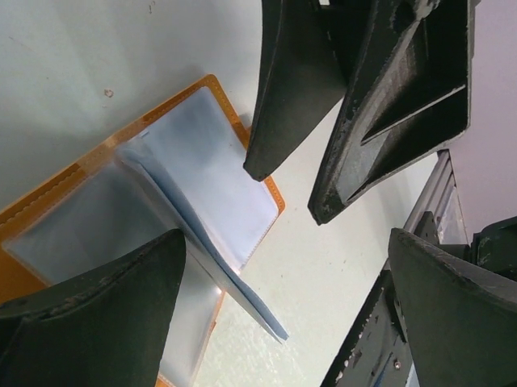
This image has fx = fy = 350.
- Should the end effector go left or right so it's aligned with the wallet seen at (x=161, y=181)?
= left
- Quick one: depth of the wallet seen at (x=161, y=181), in inches? No need to be exact. Number only.
= 7
